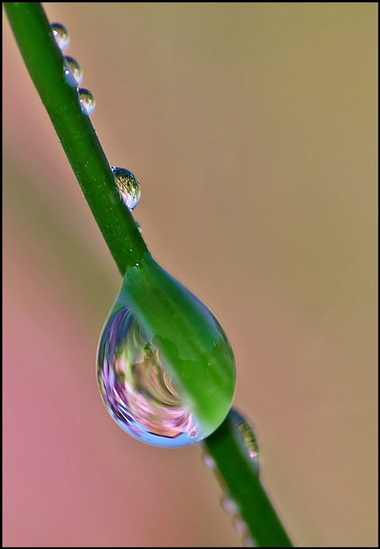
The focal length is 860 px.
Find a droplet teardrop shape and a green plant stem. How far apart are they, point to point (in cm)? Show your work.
Droplet teardrop shape: at (164, 360), depth: about 1.9 cm
Green plant stem: at (125, 236), depth: about 1.7 cm
Difference across the image: about 0.3 cm
Depth difference = 1.9 - 1.7 = 0.2 cm
Total distance = sqrt(difference across the image^2 + depth difference^2) = sqrt(0.3^2 + 0.2^2) = 0.4 cm
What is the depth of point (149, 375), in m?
0.02
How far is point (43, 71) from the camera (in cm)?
1.6
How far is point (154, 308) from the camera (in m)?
0.02
